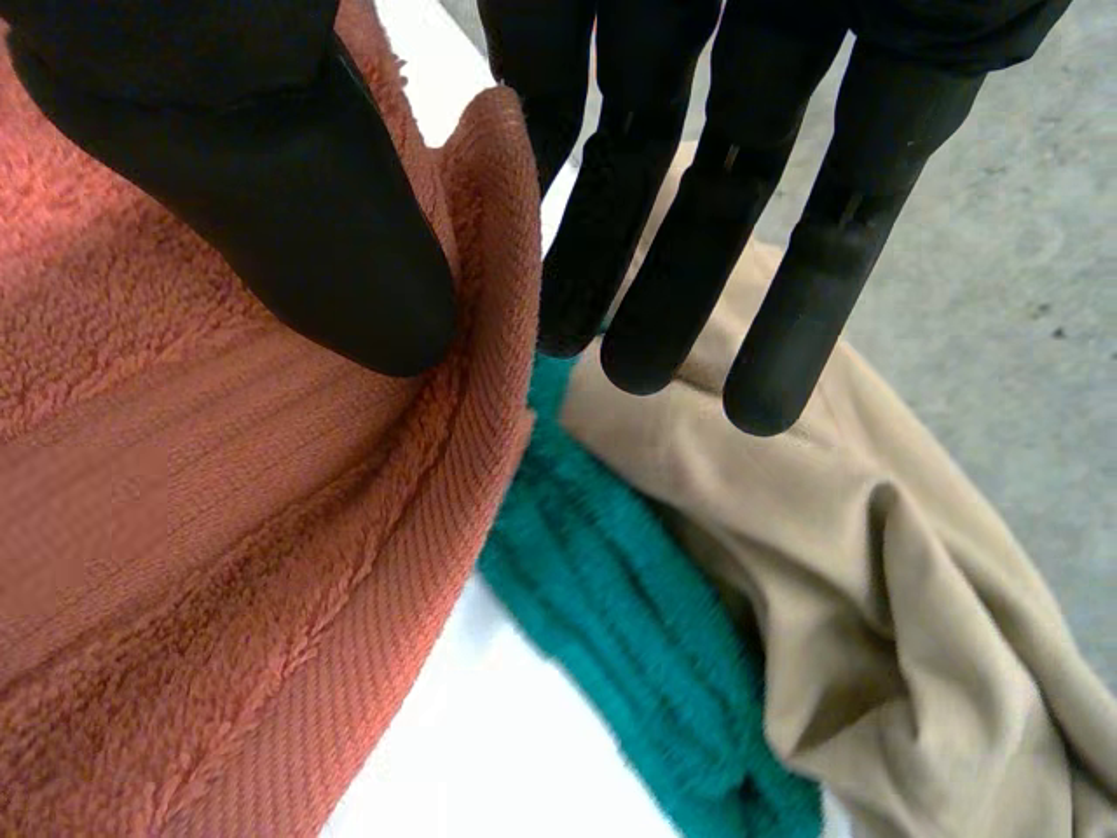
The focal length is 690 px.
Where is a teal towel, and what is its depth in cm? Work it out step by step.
Location: (629, 629)
Endpoints: (565, 670), (706, 577)
Size in the image = sqrt((706 - 565)^2 + (670 - 577)^2) = 169 px
True size: about 5.3 cm
Depth = focal length * true size / size in the image = 690 * 5.3 / 169 = 21.6 cm
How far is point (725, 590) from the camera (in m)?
0.201
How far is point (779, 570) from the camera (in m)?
0.181
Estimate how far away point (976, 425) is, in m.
0.554
